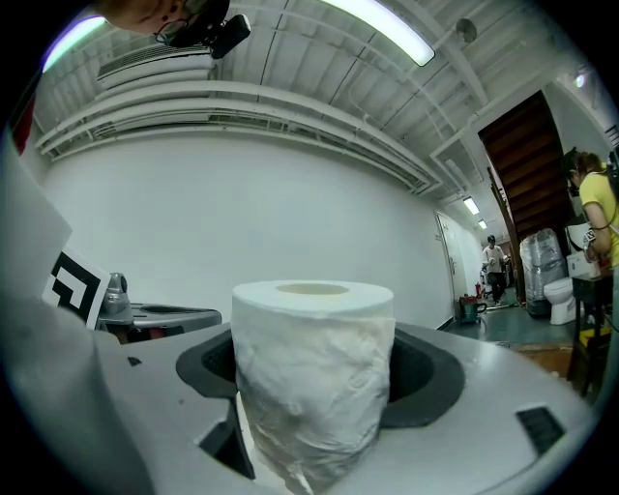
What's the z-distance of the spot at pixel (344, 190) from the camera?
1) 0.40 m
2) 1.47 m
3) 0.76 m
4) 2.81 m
2
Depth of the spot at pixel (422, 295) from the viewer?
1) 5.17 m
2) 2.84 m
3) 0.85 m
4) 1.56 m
4
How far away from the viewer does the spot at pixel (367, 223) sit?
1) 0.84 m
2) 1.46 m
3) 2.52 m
2
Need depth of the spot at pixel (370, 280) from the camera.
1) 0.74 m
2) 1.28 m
2
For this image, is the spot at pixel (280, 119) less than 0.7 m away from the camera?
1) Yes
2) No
2
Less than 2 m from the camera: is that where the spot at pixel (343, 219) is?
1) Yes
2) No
1
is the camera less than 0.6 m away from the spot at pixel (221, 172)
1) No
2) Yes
1
